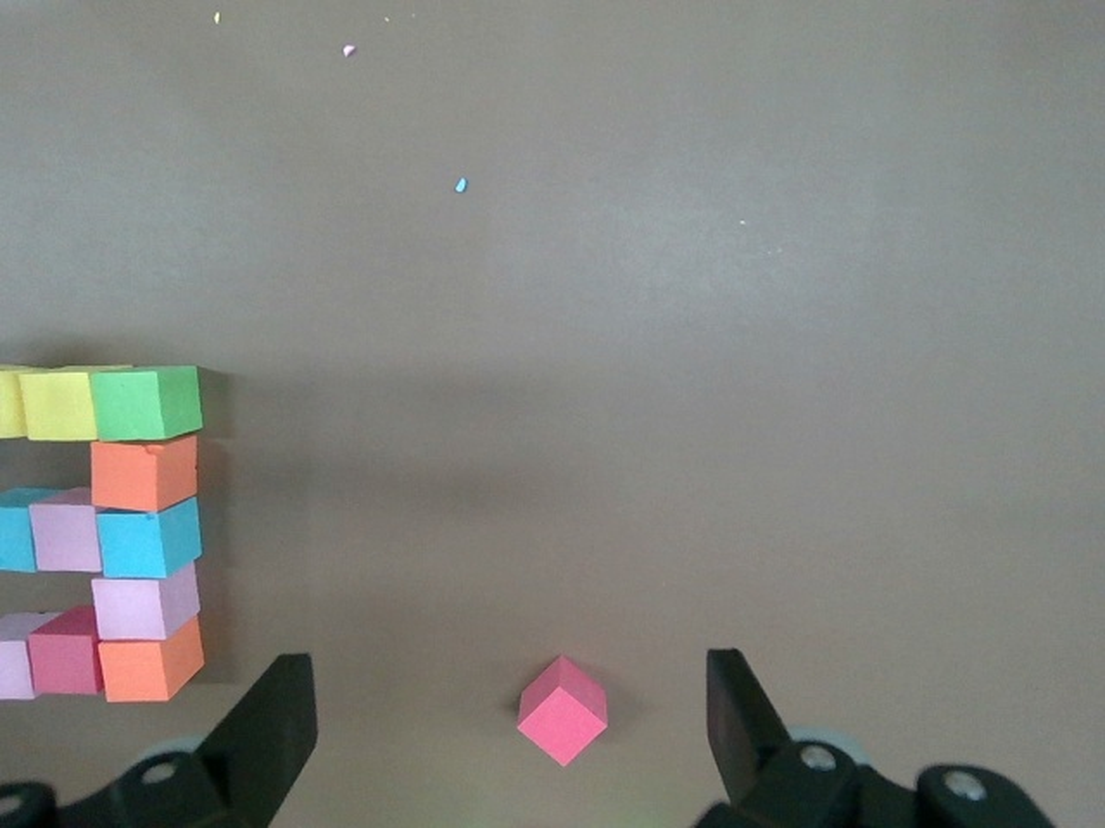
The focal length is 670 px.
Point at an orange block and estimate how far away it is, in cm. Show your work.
Location: (135, 475)
Opposite edges: (144, 442), (144, 509)
Size in the image = 509 - 442 = 67 px
Actual size ≈ 6.0 cm
Depth = focal length · actual size / size in the image = 670 · 6.0 / 67 = 60.0 cm
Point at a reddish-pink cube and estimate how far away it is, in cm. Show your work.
Location: (63, 646)
Opposite edges: (60, 617), (68, 692)
Size in the image = √((68 - 60)² + (692 - 617)²) = 75 px
Actual size ≈ 7.1 cm
Depth = focal length · actual size / size in the image = 670 · 7.1 / 75 = 63.4 cm
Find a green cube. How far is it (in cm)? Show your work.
Location: (144, 404)
Opposite edges: (145, 367), (148, 438)
Size in the image = √((148 - 145)² + (438 - 367)²) = 71 px
Actual size ≈ 6.1 cm
Depth = focal length · actual size / size in the image = 670 · 6.1 / 71 = 57.6 cm
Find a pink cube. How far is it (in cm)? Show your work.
Location: (561, 711)
Opposite edges: (533, 740), (593, 681)
Size in the image = √((593 - 533)² + (740 - 681)²) = 84 px
Actual size ≈ 7.8 cm
Depth = focal length · actual size / size in the image = 670 · 7.8 / 84 = 62.2 cm
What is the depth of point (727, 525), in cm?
63.2
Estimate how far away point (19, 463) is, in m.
0.651
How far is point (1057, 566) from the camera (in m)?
0.626
